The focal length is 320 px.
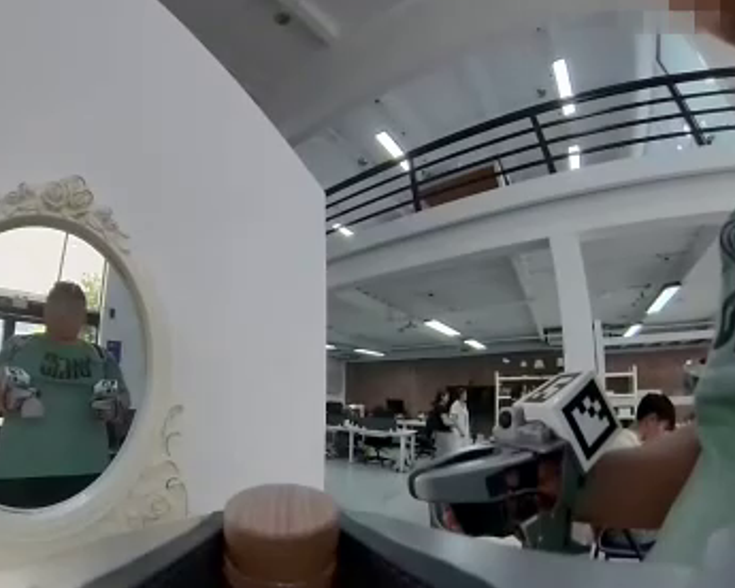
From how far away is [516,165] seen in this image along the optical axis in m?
3.038

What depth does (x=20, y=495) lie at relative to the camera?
0.894 ft

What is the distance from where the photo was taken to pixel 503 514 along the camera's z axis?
0.265m

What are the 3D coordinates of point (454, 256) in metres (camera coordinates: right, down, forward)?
(0.733, -0.317, 2.829)

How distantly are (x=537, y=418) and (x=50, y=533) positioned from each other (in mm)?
765

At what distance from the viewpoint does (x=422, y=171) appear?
3.378 m

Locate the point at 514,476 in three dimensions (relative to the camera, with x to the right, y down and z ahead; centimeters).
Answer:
(13.2, 14.5, 24.8)

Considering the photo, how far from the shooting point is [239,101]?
1.007 metres

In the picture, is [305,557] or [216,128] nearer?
[305,557]

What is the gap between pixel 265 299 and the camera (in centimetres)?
91.9

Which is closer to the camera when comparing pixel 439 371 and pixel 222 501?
pixel 222 501

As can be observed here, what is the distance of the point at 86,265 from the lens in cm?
50.1

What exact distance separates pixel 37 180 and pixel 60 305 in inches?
10.08

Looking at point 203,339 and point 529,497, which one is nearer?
point 529,497

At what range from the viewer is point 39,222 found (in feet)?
1.349

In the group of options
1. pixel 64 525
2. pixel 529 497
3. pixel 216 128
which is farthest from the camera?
pixel 216 128

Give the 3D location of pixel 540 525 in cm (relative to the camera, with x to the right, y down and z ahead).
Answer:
(16.6, 19.0, 23.9)

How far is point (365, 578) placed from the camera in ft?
0.207

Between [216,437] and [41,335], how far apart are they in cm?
46.4

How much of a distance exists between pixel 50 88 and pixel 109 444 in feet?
2.655

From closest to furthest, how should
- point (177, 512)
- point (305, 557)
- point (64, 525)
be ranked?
point (305, 557)
point (64, 525)
point (177, 512)

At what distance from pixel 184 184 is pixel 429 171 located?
3006 mm

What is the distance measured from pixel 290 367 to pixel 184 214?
0.552 meters
